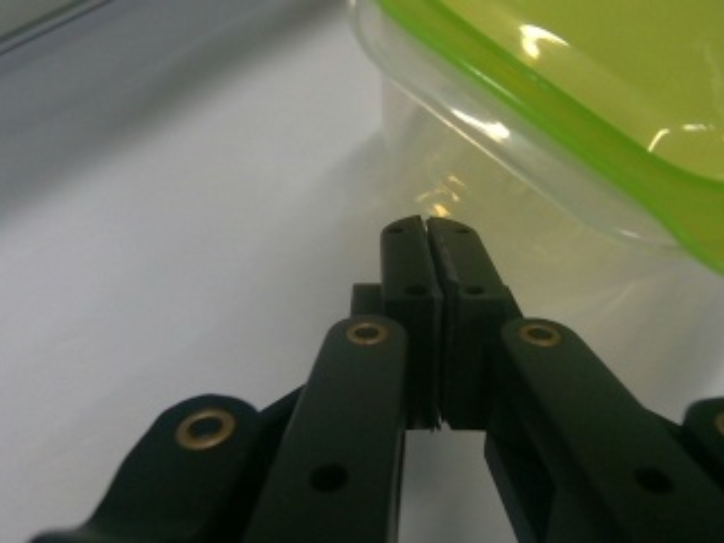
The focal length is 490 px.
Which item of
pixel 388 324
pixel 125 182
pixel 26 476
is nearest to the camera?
pixel 388 324

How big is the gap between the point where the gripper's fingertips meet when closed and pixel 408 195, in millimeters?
24

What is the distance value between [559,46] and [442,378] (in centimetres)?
13.3

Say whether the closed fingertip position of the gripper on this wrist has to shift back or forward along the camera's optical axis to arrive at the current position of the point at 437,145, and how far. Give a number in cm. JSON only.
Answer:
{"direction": "forward", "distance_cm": 1.9}

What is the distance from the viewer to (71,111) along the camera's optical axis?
0.438ft

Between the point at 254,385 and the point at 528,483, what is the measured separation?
0.206 ft

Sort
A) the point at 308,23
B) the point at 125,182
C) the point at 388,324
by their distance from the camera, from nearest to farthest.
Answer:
the point at 388,324, the point at 125,182, the point at 308,23

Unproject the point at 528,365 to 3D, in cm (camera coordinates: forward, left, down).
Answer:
(6.8, -2.4, 1.3)

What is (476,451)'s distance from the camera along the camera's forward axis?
10.7 centimetres

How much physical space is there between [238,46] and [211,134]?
0.105 feet

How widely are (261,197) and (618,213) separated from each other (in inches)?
3.70

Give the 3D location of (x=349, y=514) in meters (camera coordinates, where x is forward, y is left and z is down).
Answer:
(0.048, 0.001, 0.024)

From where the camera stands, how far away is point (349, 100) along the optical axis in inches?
5.57

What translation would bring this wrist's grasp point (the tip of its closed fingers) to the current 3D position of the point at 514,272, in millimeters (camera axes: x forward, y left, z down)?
(3, -19, -2)

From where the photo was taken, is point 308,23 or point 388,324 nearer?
point 388,324

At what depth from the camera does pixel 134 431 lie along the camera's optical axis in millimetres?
105

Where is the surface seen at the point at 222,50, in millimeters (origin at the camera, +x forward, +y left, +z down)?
(145, 40, -64)

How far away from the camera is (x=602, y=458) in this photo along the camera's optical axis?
0.052 m

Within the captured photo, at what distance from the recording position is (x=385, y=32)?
14.9cm

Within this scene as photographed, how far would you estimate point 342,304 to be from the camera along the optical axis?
118mm

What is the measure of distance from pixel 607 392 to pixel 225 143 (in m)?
0.110

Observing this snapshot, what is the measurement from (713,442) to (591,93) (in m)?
0.132

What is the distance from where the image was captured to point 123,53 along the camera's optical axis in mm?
142

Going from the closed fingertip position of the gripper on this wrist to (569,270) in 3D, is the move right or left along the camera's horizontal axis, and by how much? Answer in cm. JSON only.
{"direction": "right", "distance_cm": 3.3}

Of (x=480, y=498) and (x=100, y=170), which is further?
(x=100, y=170)

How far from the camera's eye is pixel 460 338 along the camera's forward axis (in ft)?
0.269
